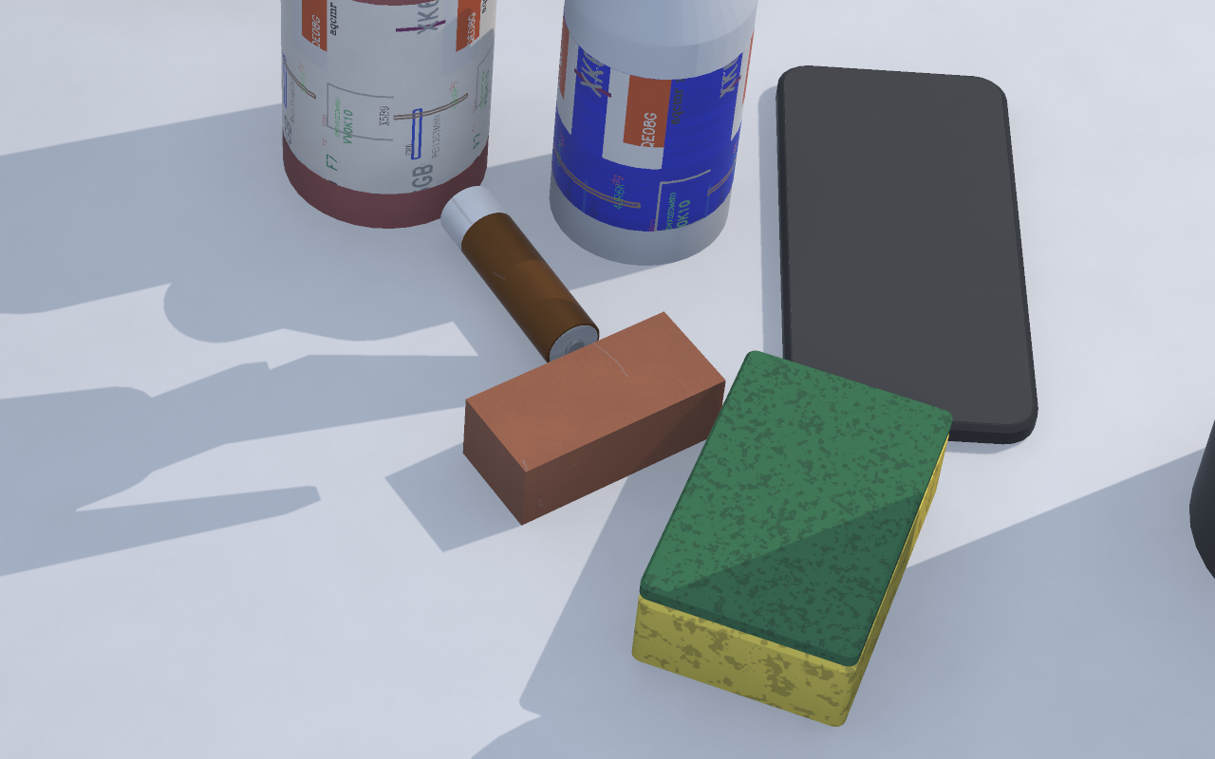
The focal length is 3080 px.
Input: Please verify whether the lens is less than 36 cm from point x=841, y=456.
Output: Nope.
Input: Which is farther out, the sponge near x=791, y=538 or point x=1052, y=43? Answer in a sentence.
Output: For the sponge near x=791, y=538 versus point x=1052, y=43, the deeper object is point x=1052, y=43.
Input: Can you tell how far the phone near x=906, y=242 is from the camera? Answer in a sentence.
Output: The distance from the camera to the phone near x=906, y=242 comes out to 95.1 cm.
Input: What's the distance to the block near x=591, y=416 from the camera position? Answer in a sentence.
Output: Looking through the camera, the block near x=591, y=416 is about 87.3 cm away.
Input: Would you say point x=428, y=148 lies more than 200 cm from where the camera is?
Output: Nope.
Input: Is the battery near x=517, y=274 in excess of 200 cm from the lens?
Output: Nope.
